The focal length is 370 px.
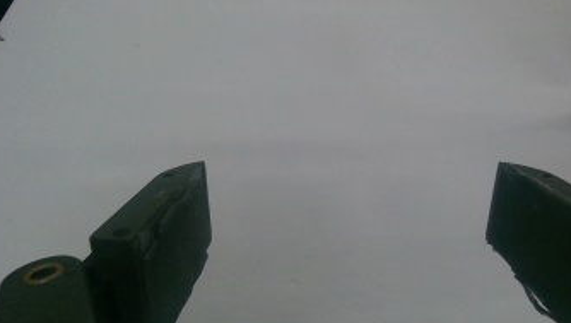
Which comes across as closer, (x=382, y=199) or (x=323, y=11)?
(x=382, y=199)

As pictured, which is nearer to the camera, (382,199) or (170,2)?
(382,199)

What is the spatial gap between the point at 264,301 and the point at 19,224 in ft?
0.336

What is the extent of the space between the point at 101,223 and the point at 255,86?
105 mm

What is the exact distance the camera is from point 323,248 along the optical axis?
0.150 m

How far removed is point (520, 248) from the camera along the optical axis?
86 mm

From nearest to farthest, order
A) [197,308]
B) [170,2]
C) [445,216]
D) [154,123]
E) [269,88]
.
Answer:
[197,308], [445,216], [154,123], [269,88], [170,2]

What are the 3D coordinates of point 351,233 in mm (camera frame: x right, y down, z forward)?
(28, 31, 155)

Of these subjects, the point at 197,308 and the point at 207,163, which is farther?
the point at 207,163

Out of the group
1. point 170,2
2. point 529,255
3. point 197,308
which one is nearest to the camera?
point 529,255

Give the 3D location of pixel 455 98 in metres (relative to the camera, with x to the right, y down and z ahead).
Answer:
(0.100, -0.037, 0.213)

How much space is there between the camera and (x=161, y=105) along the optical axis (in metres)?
0.199

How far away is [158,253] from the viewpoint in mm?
65

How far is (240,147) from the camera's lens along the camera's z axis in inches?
7.20

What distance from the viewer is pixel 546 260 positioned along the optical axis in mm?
78

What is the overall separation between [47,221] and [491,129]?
0.218 m

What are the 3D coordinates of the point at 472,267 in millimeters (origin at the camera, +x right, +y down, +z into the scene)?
(77, 44, 146)

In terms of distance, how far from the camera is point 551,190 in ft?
0.255

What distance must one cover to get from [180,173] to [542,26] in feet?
0.996

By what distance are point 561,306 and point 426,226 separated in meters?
0.084

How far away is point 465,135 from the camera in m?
0.194

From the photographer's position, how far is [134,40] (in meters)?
0.232
